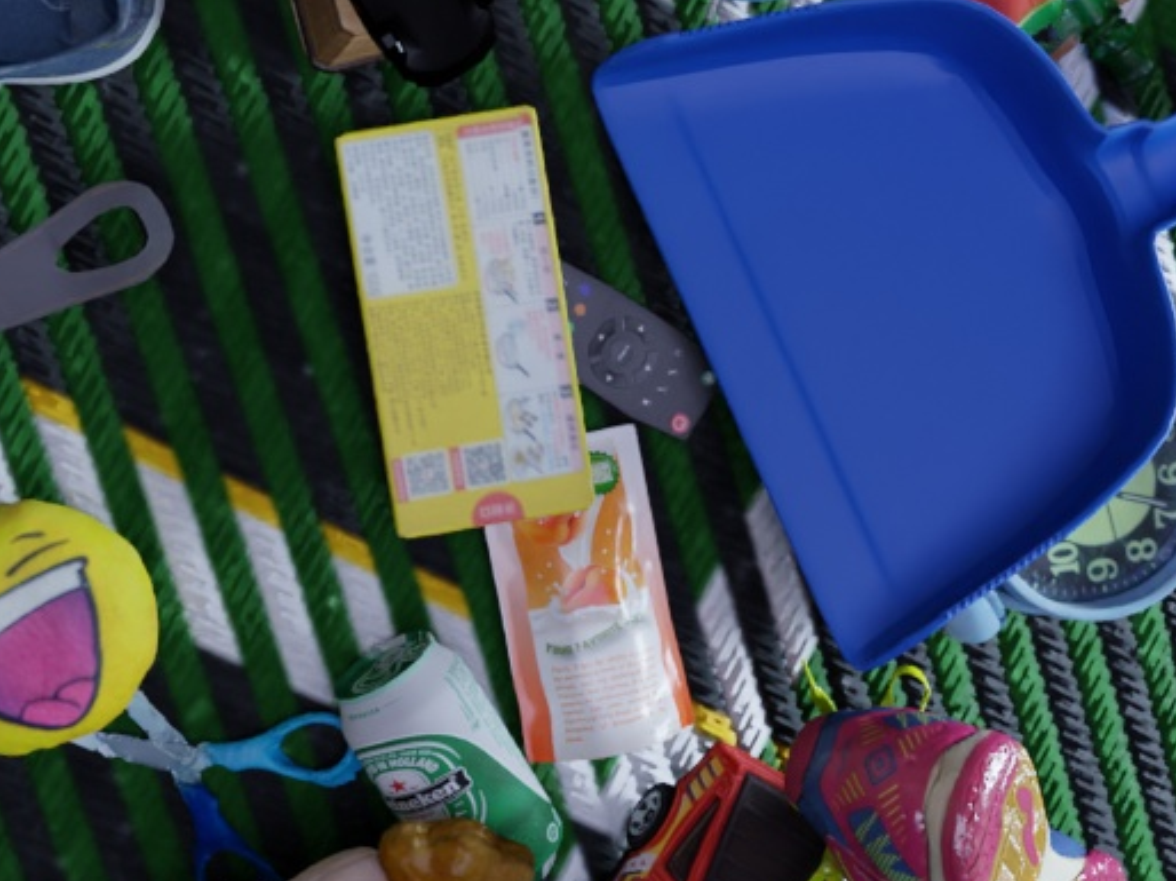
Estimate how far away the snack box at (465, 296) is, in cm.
77.9
